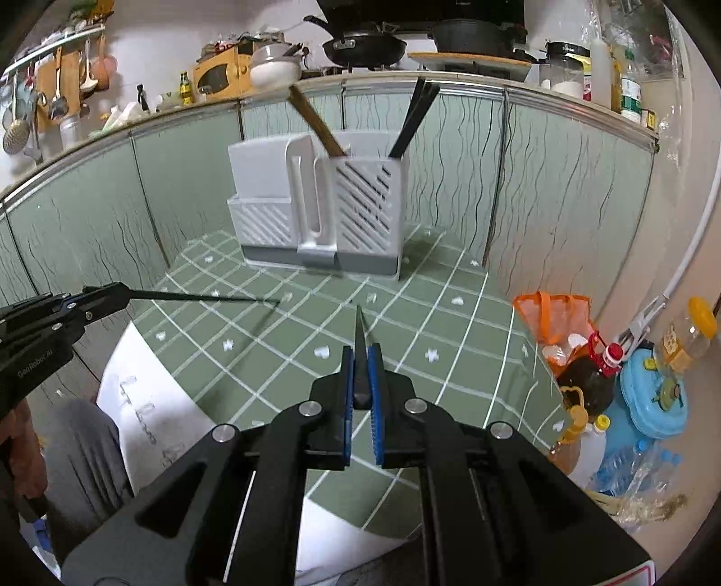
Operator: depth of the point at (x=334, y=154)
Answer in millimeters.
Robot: I'd say 272 mm.
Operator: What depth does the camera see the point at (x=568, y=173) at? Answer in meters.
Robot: It's roughly 0.479 m from the lens.
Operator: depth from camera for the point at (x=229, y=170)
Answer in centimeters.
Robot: It's roughly 89.4 cm from the lens.
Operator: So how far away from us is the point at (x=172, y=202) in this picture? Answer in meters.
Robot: 0.722 m.
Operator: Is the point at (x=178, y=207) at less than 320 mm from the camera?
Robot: Nope.
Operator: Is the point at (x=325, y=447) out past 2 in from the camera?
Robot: Yep.
